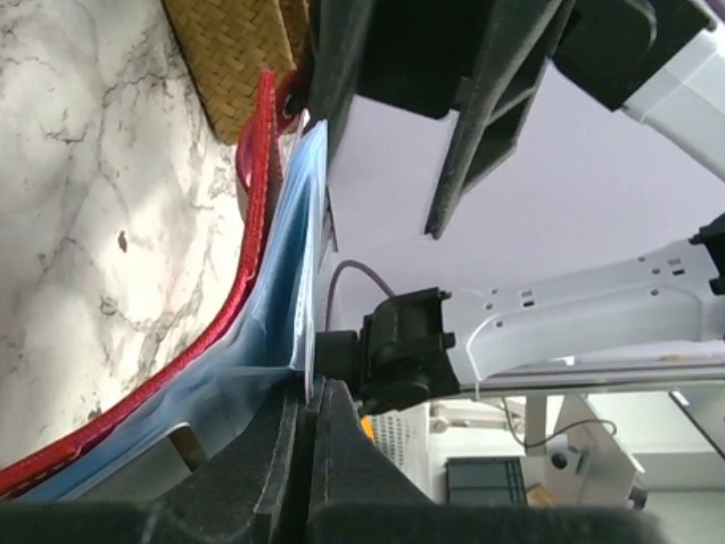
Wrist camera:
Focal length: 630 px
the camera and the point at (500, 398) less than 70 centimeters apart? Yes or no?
No
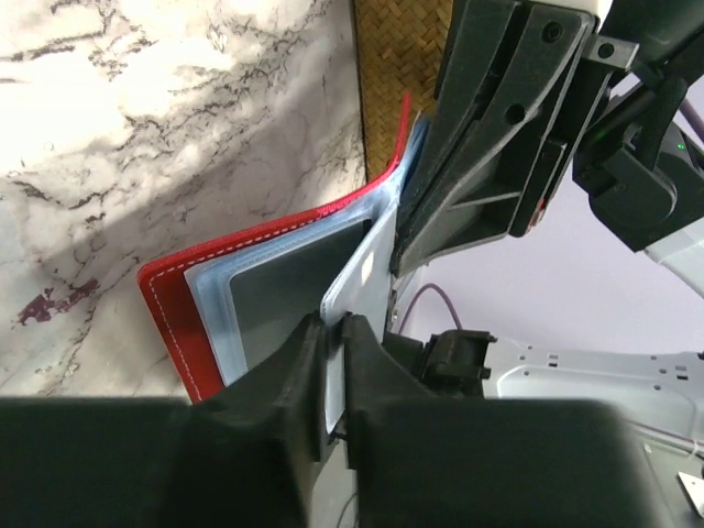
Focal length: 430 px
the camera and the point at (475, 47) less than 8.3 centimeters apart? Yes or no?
No
